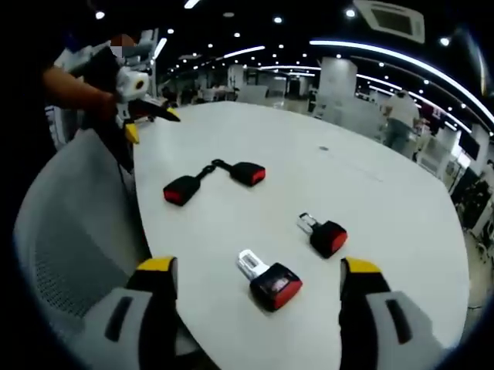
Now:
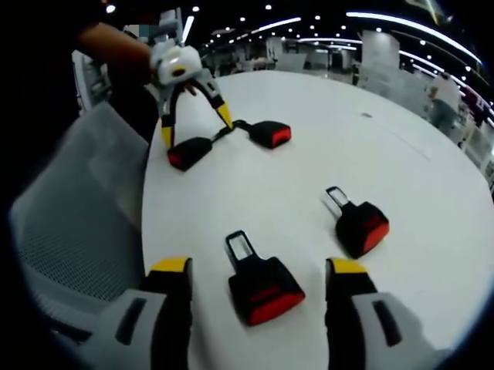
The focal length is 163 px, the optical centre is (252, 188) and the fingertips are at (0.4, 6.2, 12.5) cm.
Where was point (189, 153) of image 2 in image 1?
[185, 191]
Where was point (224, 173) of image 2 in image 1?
[217, 208]
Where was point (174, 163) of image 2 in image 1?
[170, 199]
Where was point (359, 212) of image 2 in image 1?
[324, 228]
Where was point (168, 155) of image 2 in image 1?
[164, 192]
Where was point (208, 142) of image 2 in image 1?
[197, 181]
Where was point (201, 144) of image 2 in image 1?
[193, 183]
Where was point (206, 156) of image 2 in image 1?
[197, 193]
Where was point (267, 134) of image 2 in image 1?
[247, 175]
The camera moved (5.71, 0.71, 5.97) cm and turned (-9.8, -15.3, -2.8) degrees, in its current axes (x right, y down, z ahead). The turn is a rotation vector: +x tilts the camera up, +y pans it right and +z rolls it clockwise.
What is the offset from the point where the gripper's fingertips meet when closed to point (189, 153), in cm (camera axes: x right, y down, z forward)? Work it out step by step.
Same point in image 1: (185, 191)
Lens distortion: small
With the camera's turn undone = (185, 191) rotated by (9.8, 15.3, 2.8) degrees = (232, 161)
Shift in x = 232 - 189 = 43 px
Pixels from centre = 232 - 252 = -20 px
Depth = (focal length * move right - pixels from centre * move ahead) / shift = (163 * 5.71 - (-20) * 5.97) / 43 = (930.73 - (-119.4)) / 43 = 1050.13 / 43 = 24.4 cm
Right of the camera ~ -10.1 cm
Down from the camera ~ -5.8 cm
Offset = (right, down, depth) - fingertips = (-10.1, -5.8, 24.4) - (0.4, 6.2, 12.5) = (-10.5, -12.0, 11.9) cm
Is that point where the fingertips would close? no
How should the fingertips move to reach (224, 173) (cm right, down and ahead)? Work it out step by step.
Same point in image 1: (217, 208)
Lens distortion: small
With the camera's turn undone = (217, 208) rotated by (9.8, 15.3, 2.8) degrees = (261, 179)
Shift in x = 261 - 224 = 37 px
Pixels from centre = 261 - 252 = 9 px
Depth = (focal length * move right - pixels from centre * move ahead) / shift = (163 * 5.71 - 9 * 5.97) / 37 = (930.73 - 53.73) / 37 = 877 / 37 = 23.7 cm
Right of the camera = (x - centre x) * depth / focal length = (224 - 252) * 23.7 / 163 = -4.1 cm
Down from the camera = (y - centre y) * depth / focal length = (173 - 188) * 23.7 / 163 = -2.2 cm
Offset = (right, down, depth) - fingertips = (-4.1, -2.2, 23.7) - (0.4, 6.2, 12.5) = (-4.5, -8.4, 11.2) cm
Is that point where the fingertips would close? no
